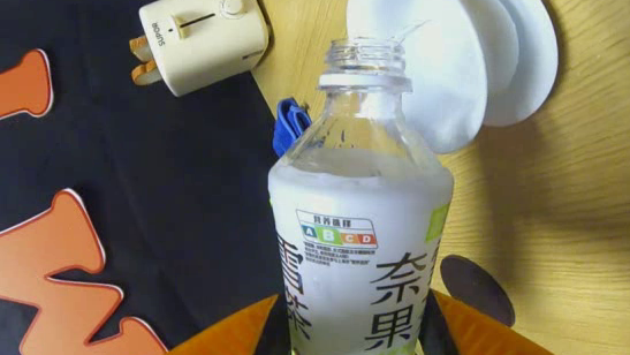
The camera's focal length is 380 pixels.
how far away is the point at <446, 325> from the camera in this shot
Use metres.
Roughly 0.114 m.
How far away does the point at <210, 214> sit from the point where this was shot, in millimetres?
Estimated at 614 mm.
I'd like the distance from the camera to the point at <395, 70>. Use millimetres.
Depth: 104 mm.
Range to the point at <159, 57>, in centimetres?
That's 43.4 cm.
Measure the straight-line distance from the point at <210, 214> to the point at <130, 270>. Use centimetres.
Somewhere around 18.2 cm.
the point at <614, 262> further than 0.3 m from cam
no
